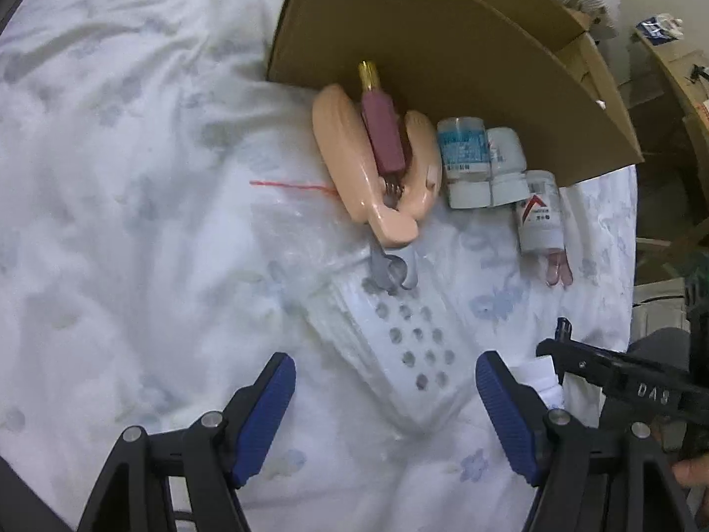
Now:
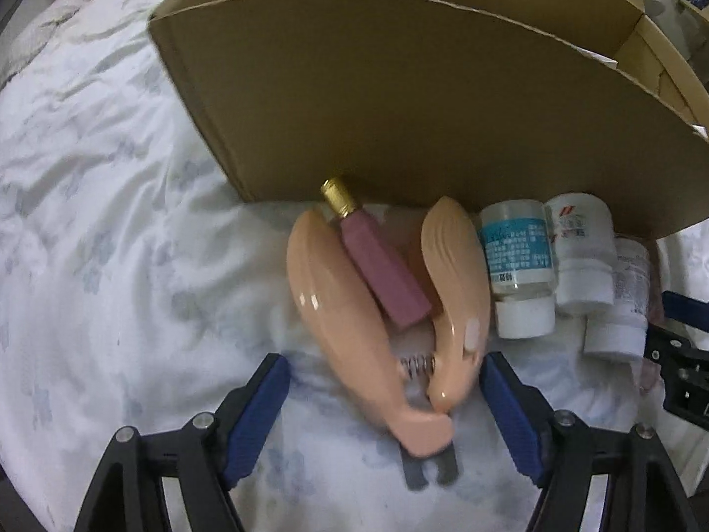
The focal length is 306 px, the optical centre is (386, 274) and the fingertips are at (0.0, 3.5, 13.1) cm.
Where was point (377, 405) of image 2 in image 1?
[362, 204]
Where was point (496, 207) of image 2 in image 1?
[451, 120]
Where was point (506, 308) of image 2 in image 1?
[455, 187]
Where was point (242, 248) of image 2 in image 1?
[269, 105]
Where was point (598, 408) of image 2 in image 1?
[516, 280]
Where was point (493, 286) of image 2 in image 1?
[445, 172]
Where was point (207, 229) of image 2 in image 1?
[241, 88]
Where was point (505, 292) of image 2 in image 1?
[454, 177]
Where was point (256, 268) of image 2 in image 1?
[279, 119]
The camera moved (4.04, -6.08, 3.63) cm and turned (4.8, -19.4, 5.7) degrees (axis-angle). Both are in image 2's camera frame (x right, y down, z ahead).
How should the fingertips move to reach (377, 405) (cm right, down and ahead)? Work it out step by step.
In image 1: (362, 204)
Lens distortion: small
With the camera's turn undone = (362, 204) rotated by (-4.8, 19.4, -5.7) degrees = (461, 227)
Shift in y = 227 - 405 = -178 px
Pixels from centre = 227 - 274 = -47 px
Depth = (focal length * move down - pixels from centre * move ahead) / shift = (306 * (-6.08) - (-47) * 3.63) / (-178) = (-1860.48 - (-170.61)) / (-178) = -1689.87 / (-178) = 9.5 cm
Right of the camera: about -0.3 cm
Down from the camera: about 4.4 cm
Offset = (right, down, depth) - fingertips = (-0.3, 4.4, 9.5) - (0.0, 3.5, 13.1) = (-0.3, 0.9, -3.6) cm
Between the fingers? maybe
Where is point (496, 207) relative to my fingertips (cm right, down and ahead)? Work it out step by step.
In image 1: (451, 120)
Lens distortion: too large to triangulate
Depth: about 11.8 cm
Right of the camera: about 4.5 cm
Down from the camera: about -2.8 cm
Offset = (right, down, depth) - fingertips = (4.5, -2.8, 11.8) - (0.0, 3.5, 13.1) = (4.5, -6.3, -1.3) cm
Between the fingers? no
